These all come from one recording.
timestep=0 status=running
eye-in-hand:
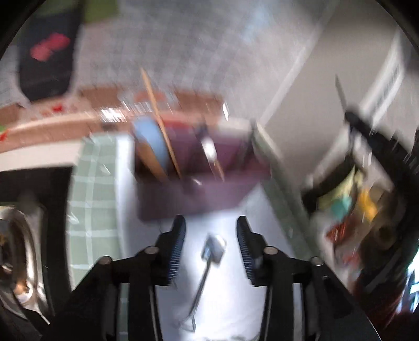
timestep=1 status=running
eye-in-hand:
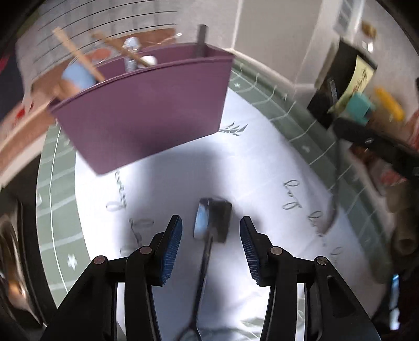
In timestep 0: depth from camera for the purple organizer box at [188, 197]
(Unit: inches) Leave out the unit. 7.8
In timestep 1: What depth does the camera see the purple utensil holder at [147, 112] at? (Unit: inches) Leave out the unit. 5.3
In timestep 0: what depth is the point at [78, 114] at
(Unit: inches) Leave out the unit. 8.7
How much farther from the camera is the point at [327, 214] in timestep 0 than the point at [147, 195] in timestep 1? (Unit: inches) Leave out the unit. 5.8
